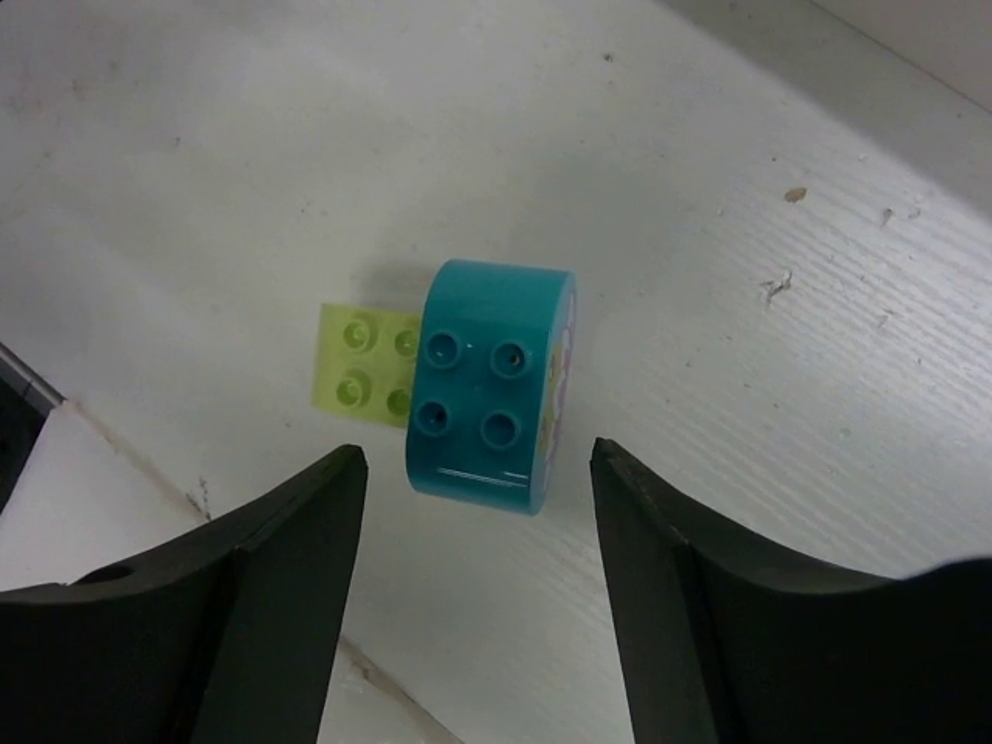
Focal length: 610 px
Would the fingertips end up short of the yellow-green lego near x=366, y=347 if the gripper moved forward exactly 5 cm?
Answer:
no
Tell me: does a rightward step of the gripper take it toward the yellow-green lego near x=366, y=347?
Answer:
no
